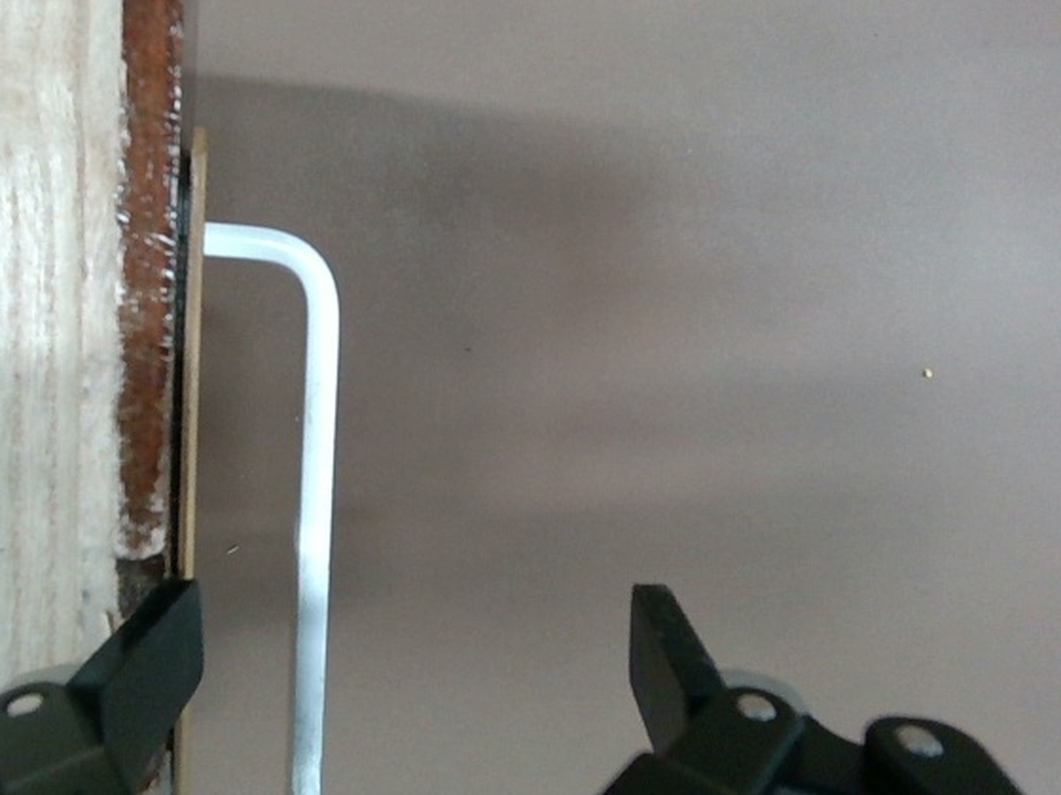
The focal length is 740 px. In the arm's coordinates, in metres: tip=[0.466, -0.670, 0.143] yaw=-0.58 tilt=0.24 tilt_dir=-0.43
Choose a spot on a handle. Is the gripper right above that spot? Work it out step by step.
Handle: pixel (313, 453)
Spot straight below the gripper: (354, 477)
Gap right in the picture ≈ -0.017 m
Gap up in the picture ≈ 0.011 m
Picture right, in the arm's axes = (cos(yaw), sin(yaw)) = (cos(-0.58), sin(-0.58)) = (0.836, -0.548)
Picture up, in the arm's axes = (-sin(yaw), cos(yaw)) = (0.548, 0.836)
Move = gap right * picture right + gap up * picture up = -0.017 * (0.836, -0.548) + 0.011 * (0.548, 0.836) = (-0.008, 0.019) m
Target = tip + move = (0.466, -0.670) + (-0.008, 0.019) = (0.458, -0.651) m
Length of the move = sqrt((-0.008)^2 + 0.019^2) = 0.021 m
Lined up (within 0.02 m)? 0.021 >= 0.02, so no
